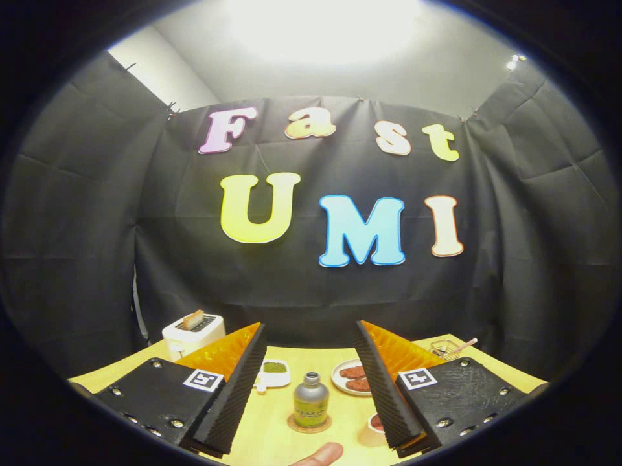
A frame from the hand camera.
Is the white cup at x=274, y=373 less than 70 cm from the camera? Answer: yes
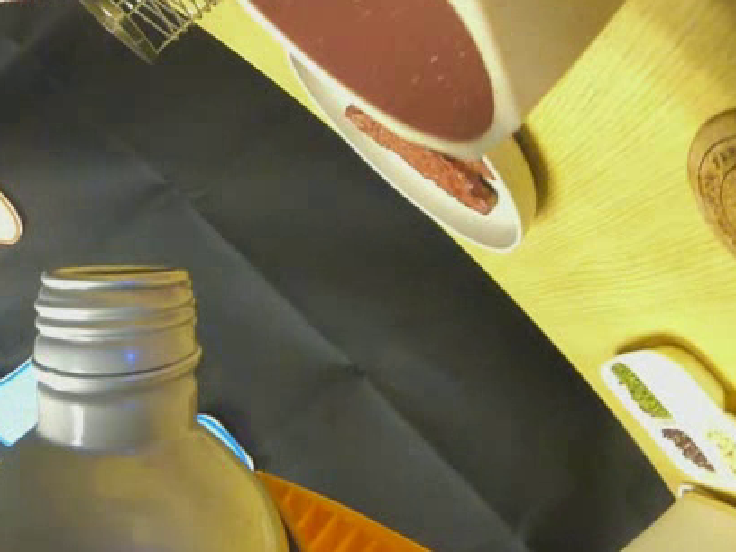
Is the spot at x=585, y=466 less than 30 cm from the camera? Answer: no
